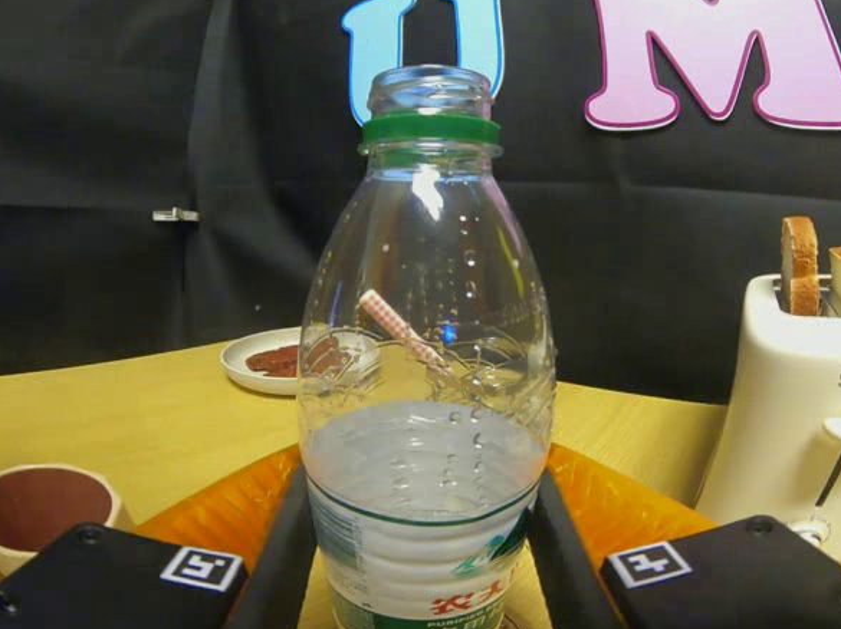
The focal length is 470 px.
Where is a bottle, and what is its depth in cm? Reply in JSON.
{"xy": [429, 332], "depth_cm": 9.3}
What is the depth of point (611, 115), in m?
0.489
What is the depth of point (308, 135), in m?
0.825
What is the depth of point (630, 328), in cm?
49.3
